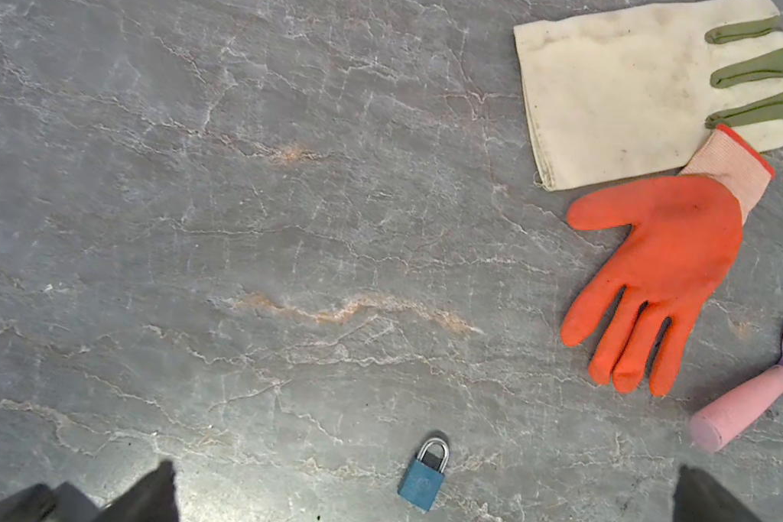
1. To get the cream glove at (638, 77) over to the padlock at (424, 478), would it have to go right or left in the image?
left
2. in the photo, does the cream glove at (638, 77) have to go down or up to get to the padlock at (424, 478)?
down
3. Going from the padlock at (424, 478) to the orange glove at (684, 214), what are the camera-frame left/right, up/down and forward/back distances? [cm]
right: 20.2 cm, up: 16.8 cm, forward: 5.2 cm
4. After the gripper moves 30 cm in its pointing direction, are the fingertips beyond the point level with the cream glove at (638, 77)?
no
